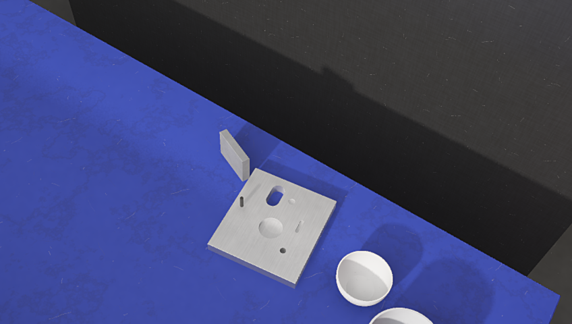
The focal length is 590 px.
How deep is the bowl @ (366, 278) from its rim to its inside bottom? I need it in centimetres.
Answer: 4.6 centimetres
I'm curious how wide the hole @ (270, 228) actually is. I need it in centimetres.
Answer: 4.1 centimetres
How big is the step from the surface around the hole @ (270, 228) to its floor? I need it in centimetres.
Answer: 0.9 centimetres
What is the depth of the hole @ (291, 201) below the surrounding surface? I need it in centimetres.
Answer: 0.3 centimetres
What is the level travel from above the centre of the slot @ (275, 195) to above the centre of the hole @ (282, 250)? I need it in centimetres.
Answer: 11.0 centimetres
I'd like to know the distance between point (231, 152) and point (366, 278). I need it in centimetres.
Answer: 32.5 centimetres
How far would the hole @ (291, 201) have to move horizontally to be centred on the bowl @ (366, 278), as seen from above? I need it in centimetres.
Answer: 19.1 centimetres
